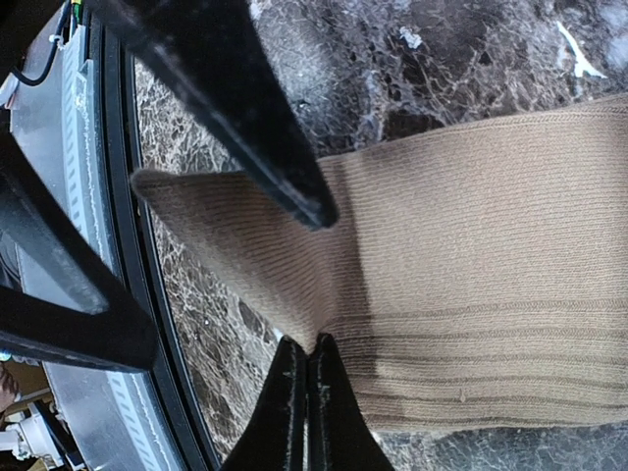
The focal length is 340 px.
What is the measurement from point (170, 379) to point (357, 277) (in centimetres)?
13.8

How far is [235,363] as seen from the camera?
134mm

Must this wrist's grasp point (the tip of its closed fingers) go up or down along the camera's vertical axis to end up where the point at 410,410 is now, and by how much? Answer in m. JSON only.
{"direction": "down", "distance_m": 0.022}

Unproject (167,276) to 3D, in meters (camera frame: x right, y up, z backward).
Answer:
(-0.067, -0.019, -0.154)

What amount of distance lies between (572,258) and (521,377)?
33 mm

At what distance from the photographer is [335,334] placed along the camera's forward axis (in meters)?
0.094

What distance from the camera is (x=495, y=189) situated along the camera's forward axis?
2.71 inches

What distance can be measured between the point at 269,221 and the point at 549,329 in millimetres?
73

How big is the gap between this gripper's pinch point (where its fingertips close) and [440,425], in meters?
0.048

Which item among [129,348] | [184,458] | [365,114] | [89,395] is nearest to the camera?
[129,348]

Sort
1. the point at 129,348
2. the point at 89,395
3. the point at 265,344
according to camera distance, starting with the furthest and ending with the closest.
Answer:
the point at 89,395 > the point at 265,344 > the point at 129,348

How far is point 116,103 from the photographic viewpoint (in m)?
0.170

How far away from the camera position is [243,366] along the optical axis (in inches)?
5.18

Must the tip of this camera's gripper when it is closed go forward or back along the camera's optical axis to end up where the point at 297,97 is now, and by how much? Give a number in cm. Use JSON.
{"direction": "forward", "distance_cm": 2.1}

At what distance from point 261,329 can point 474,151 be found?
0.094 m

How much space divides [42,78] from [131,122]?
19.8 cm

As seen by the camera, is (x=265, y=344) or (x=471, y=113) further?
(x=265, y=344)

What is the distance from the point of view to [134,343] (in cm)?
6.2

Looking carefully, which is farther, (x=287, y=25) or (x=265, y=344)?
(x=265, y=344)

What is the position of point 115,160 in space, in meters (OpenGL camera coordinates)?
(-0.112, 0.045, -0.174)

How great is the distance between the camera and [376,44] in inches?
3.32

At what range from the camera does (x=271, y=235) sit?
7.7cm

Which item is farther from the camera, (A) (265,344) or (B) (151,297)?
(B) (151,297)

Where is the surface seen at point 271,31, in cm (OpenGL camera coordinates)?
(-1.2, 7.2, -10.4)

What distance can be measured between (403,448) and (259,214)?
90 mm

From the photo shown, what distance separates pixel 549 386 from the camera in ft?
0.214

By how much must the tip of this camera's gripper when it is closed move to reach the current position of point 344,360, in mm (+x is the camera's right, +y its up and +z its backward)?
(11, -7, -13)
